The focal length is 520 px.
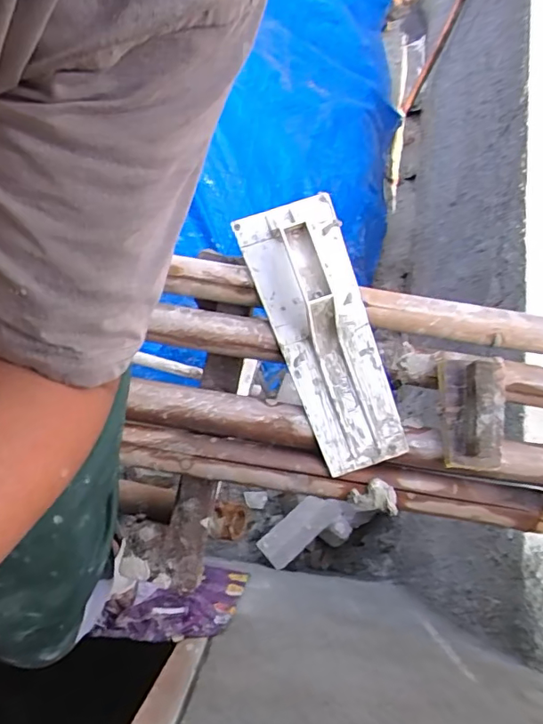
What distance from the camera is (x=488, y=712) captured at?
0.760 metres

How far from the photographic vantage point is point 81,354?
0.235 metres

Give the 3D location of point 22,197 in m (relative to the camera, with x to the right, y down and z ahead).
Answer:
(-0.093, -0.061, 0.193)

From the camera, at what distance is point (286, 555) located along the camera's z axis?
1895 mm

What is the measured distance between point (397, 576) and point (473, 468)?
1.656 metres

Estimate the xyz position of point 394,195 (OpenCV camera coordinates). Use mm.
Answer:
(639, -865, 2676)

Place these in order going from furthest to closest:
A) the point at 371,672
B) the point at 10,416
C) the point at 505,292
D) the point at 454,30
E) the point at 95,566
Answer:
the point at 454,30
the point at 505,292
the point at 371,672
the point at 95,566
the point at 10,416

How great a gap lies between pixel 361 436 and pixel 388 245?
6.701 feet

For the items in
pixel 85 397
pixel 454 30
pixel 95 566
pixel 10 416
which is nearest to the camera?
pixel 10 416

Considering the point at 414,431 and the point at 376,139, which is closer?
the point at 414,431

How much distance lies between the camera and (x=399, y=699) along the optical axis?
0.762 meters

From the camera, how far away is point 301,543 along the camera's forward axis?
1.899 meters

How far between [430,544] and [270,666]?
101.9 cm

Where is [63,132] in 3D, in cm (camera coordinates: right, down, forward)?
(-7.2, -8.0, 17.8)

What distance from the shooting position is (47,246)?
0.657 ft

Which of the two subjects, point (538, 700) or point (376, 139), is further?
point (376, 139)

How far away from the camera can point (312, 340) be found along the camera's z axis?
1.762 ft

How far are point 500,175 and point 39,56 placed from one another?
166.1 centimetres

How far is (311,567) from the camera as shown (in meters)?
2.062

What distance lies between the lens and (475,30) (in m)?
2.159

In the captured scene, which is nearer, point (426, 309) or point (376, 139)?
point (426, 309)

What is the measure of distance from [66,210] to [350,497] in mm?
415

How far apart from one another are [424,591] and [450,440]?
1.366 m
